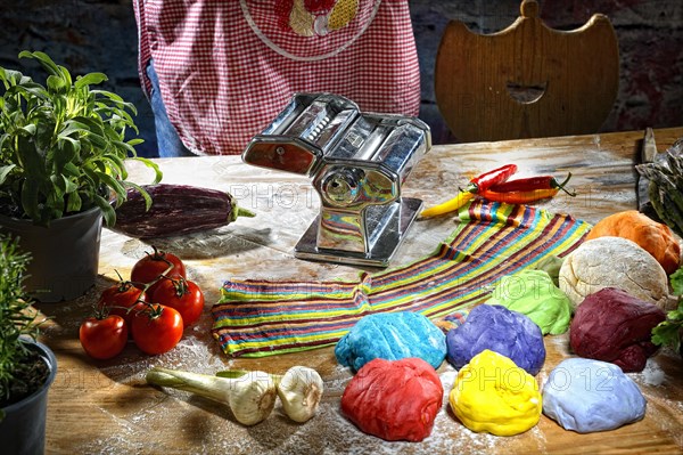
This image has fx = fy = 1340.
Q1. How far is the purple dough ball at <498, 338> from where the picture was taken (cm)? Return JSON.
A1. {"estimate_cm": 134}

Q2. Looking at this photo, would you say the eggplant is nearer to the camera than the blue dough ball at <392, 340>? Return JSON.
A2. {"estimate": false}

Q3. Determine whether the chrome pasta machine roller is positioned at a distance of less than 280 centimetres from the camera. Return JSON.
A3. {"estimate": true}

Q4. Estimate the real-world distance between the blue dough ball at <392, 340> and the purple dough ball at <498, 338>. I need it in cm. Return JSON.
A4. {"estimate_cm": 11}

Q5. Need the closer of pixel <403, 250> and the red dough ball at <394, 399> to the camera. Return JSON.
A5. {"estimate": "red dough ball at <394, 399>"}

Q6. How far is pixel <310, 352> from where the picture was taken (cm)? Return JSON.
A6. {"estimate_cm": 138}

